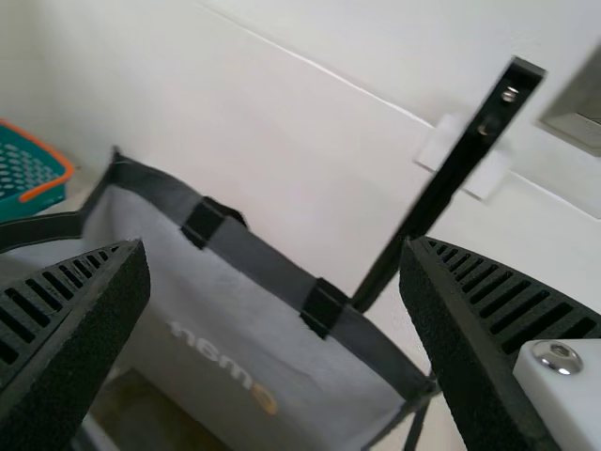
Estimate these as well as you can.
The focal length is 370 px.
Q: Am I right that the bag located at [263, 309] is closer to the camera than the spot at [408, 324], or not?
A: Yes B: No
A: A: Yes
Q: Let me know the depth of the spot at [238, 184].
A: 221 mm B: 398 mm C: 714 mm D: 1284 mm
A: C: 714 mm
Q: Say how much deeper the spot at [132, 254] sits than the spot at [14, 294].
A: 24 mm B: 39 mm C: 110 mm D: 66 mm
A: A: 24 mm
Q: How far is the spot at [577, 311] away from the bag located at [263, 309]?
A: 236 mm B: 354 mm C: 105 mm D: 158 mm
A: A: 236 mm
